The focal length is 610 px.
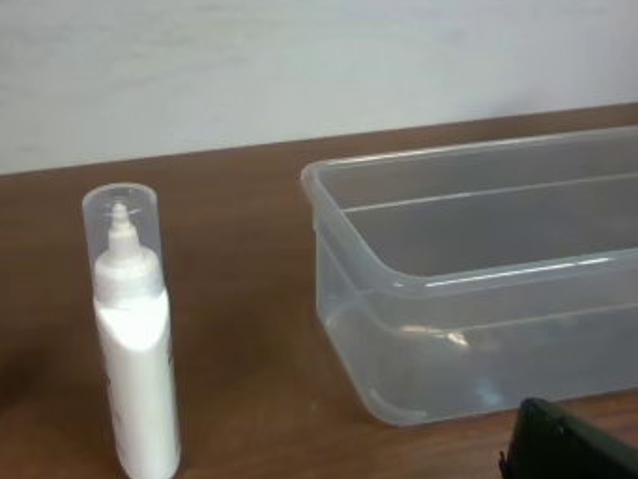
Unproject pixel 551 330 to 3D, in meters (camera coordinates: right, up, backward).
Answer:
(0.109, -0.043, -0.312)

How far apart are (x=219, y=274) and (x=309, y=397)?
134mm

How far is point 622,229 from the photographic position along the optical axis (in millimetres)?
466

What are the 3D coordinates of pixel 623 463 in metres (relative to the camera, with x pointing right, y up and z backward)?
(0.035, -0.026, -0.078)

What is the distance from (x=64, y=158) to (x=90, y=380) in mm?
319

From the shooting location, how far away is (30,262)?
441 millimetres

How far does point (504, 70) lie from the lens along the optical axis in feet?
2.356

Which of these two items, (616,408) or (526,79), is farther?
(526,79)

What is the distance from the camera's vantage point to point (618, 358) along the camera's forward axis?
0.342 m

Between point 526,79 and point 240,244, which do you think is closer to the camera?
point 240,244

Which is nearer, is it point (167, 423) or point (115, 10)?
point (167, 423)

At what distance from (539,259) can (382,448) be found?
0.677 feet

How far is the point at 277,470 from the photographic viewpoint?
0.301 meters

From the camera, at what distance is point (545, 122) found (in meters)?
0.738

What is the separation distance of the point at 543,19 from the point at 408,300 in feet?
1.793

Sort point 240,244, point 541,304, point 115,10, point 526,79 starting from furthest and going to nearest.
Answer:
point 526,79, point 115,10, point 240,244, point 541,304

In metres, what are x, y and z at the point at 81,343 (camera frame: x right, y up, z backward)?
(-0.150, -0.066, -0.368)

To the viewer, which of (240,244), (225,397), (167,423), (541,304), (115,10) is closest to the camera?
(167,423)

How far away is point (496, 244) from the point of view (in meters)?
0.437

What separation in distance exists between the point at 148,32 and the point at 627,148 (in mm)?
405

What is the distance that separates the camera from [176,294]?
1.366 ft

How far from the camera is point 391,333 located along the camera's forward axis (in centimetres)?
28.8

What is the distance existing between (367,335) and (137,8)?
396mm
